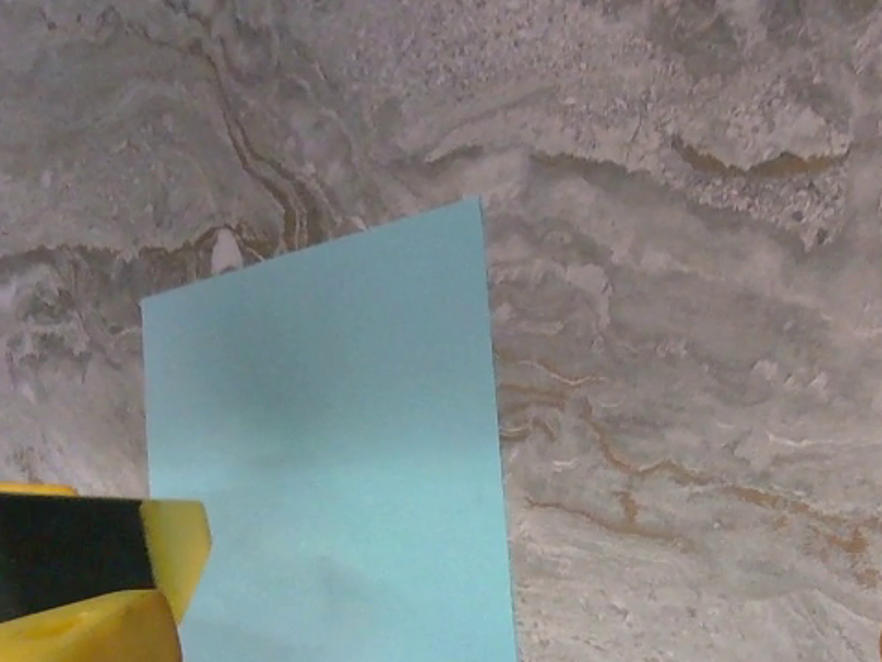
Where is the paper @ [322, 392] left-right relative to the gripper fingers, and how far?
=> Roughly 6.9 centimetres left for the paper @ [322, 392].
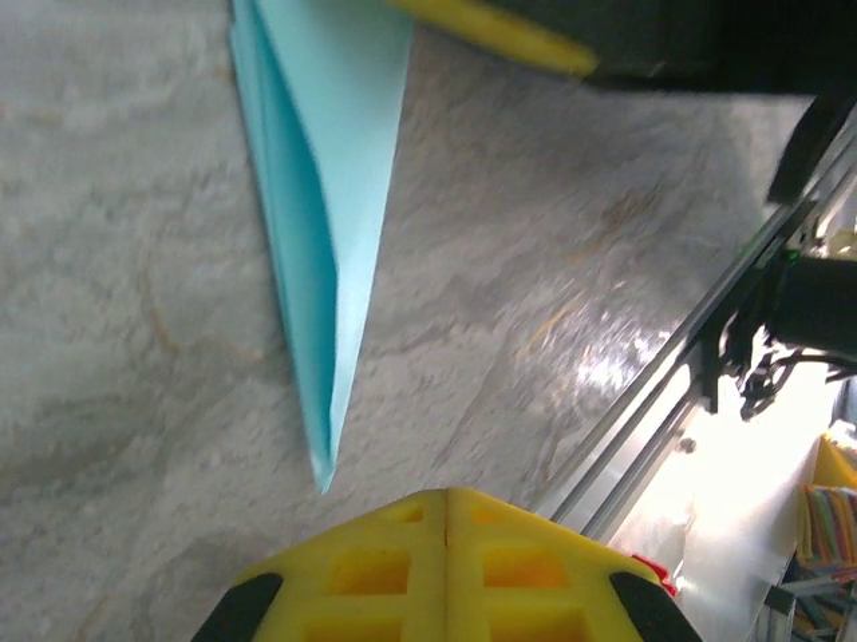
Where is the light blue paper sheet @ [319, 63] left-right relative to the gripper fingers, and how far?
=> Roughly 2.5 centimetres left for the light blue paper sheet @ [319, 63].
